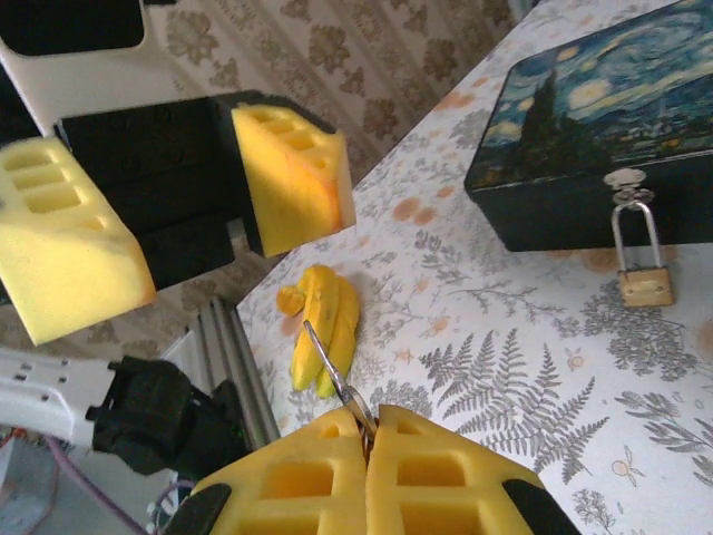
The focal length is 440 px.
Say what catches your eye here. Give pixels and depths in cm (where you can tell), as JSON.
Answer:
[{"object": "key", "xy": [332, 368]}, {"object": "padlock", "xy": [645, 283], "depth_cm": 28.9}, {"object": "blue box", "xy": [602, 123], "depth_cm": 30.9}]

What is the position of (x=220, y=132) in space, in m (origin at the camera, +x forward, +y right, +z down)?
(0.168, -0.054, -0.052)

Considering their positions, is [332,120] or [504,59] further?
[332,120]

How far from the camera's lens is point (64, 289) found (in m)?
0.094

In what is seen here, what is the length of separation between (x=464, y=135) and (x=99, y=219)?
53.9 centimetres

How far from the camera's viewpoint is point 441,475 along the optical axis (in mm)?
72

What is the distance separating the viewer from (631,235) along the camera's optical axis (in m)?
0.321

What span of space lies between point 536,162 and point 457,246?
14.2 centimetres

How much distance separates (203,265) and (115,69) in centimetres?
7.7

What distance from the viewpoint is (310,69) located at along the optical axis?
0.657 metres

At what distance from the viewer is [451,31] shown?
2.363 feet

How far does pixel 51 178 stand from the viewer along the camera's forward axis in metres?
0.111

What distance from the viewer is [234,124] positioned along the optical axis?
0.511 ft

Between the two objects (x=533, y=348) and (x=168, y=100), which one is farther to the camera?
(x=533, y=348)

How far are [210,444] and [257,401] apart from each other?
0.081 meters

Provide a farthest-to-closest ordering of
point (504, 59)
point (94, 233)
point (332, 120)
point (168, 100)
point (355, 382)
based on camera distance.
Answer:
point (332, 120), point (504, 59), point (355, 382), point (168, 100), point (94, 233)

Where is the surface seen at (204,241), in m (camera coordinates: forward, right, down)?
(0.176, -0.063, -0.010)

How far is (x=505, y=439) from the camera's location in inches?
11.98
